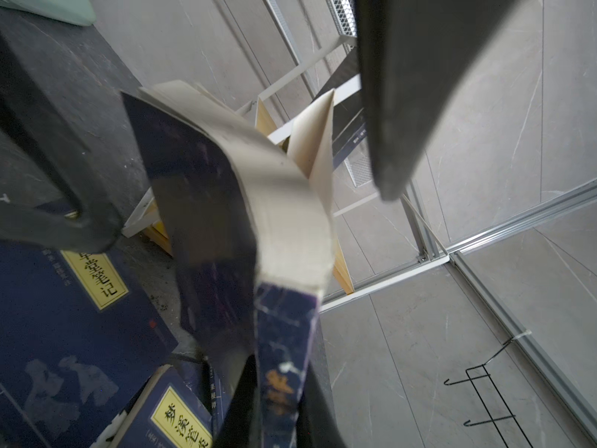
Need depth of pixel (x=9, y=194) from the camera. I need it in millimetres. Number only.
218
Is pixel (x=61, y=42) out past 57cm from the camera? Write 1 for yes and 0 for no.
0
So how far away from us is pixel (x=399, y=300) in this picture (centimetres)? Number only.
84.3
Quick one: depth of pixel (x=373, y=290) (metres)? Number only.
0.912
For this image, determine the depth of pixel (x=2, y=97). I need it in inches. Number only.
2.6
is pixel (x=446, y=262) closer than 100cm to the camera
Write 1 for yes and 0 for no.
1
